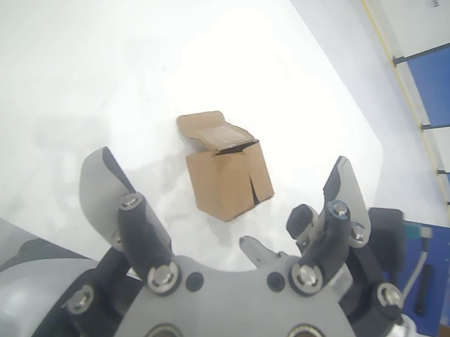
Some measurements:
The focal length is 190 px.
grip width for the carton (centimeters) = 10.4
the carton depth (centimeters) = 22.1
